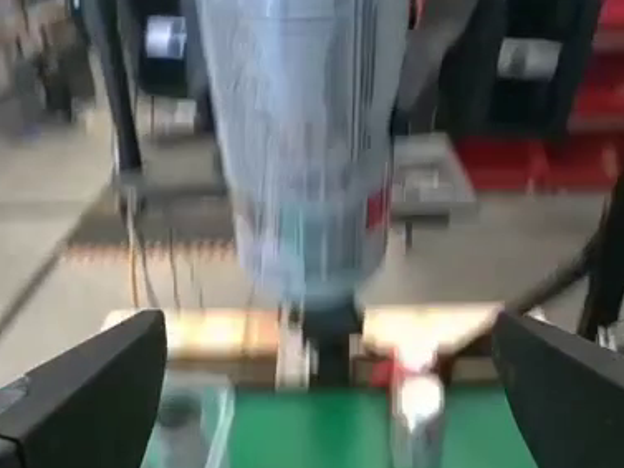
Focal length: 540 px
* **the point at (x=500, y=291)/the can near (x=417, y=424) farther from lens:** the point at (x=500, y=291)
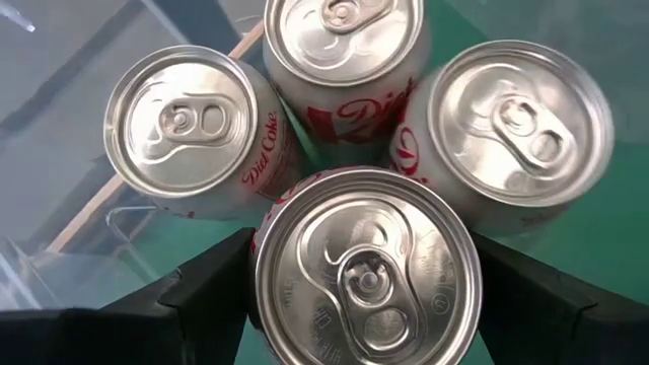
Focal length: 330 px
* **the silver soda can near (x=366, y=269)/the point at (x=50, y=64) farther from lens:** the point at (x=50, y=64)
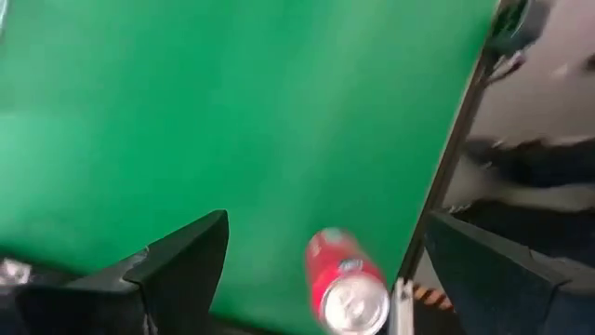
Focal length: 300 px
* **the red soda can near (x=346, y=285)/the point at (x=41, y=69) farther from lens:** the point at (x=41, y=69)
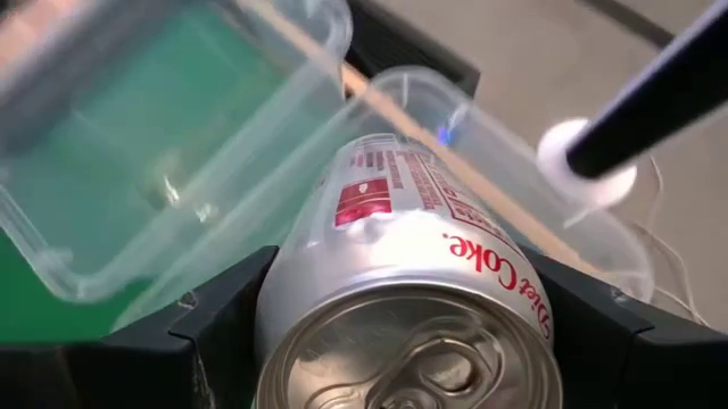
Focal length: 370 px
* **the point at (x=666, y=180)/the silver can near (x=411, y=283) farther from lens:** the point at (x=666, y=180)
